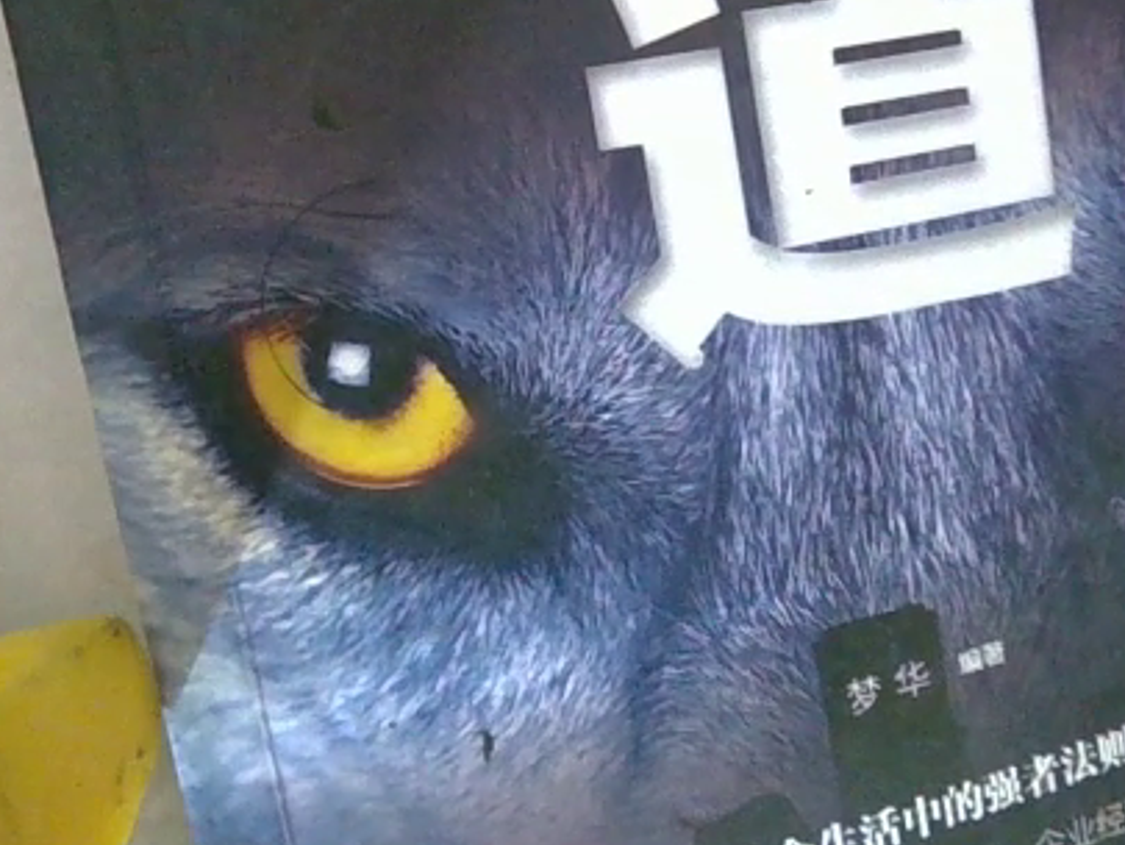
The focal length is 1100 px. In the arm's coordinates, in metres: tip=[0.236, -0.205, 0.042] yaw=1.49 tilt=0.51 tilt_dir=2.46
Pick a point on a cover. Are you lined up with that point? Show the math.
Cover: at (701, 432)
Spot straight below the gripper: (652, 618)
Error right in the picture ≈ 0.006 m
Error up in the picture ≈ 0.018 m
Picture right, in the arm's axes = (cos(yaw), sin(yaw)) = (cos(1.49), sin(1.49)) = (0.081, 0.997)
Picture up, in the arm's axes = (-sin(yaw), cos(yaw)) = (-0.997, 0.081)
Move = error right * picture right + error up * picture up = 0.006 * (0.081, 0.997) + 0.018 * (-0.997, 0.081) = (-0.017, 0.007) m
Goal = tip + move = (0.236, -0.205) + (-0.017, 0.007) = (0.219, -0.198) m
Distance to move = sqrt((-0.017)^2 + 0.007^2) = 0.018 m
Lined up (within 0.02 m)? 0.018 < 0.02, so yes
